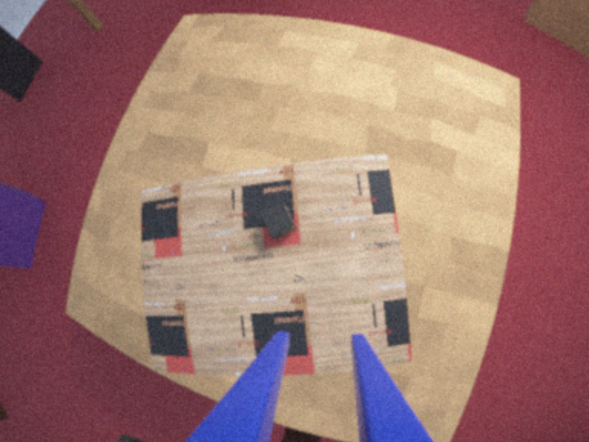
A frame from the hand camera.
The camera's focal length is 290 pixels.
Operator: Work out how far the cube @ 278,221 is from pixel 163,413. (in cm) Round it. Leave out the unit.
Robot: 123
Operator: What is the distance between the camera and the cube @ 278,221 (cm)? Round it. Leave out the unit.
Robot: 45
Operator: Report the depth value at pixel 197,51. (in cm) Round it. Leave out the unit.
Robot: 60
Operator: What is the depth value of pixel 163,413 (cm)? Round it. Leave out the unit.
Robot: 107
